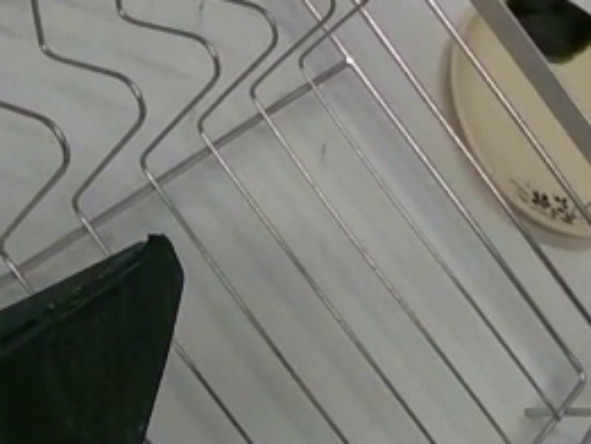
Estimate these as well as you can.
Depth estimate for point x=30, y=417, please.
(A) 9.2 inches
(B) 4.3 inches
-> B
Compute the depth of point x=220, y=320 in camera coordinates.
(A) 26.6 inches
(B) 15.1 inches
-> B
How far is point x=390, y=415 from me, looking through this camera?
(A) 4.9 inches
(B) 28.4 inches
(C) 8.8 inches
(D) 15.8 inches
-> D
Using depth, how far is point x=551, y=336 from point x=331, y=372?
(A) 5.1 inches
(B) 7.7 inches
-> A
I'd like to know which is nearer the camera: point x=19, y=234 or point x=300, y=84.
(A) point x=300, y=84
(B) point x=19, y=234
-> B
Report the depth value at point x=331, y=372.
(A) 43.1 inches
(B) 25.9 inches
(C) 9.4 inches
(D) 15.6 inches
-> D
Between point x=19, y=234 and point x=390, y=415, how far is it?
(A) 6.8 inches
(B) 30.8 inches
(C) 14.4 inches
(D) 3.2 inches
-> A
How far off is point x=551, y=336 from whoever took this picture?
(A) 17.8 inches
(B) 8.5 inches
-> A
